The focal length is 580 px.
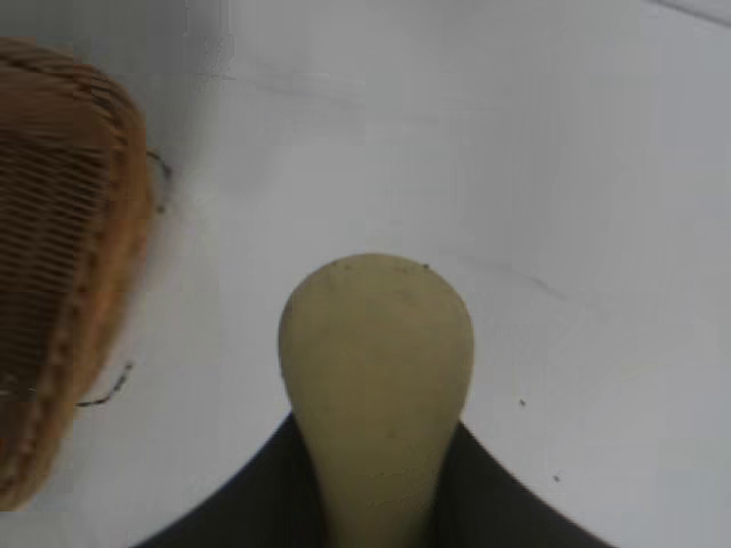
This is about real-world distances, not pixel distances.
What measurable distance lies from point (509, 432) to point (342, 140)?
0.186 metres

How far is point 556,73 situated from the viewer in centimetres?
33.8

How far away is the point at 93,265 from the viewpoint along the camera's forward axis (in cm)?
23.5

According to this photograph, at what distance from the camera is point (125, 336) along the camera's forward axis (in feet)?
1.040

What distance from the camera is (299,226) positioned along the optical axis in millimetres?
325

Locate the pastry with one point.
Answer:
(376,377)

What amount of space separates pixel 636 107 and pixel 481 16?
4.06 inches

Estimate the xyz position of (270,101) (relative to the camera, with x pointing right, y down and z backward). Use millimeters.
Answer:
(-56, -90, -330)

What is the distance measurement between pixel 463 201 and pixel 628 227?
9.5 centimetres

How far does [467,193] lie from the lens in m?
0.330

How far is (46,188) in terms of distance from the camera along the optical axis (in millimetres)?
319

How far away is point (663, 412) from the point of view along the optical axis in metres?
0.326

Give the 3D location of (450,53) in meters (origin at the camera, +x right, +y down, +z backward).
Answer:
(0.046, -0.119, -0.336)

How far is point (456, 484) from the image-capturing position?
7.8 cm

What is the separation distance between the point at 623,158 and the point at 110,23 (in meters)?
0.298
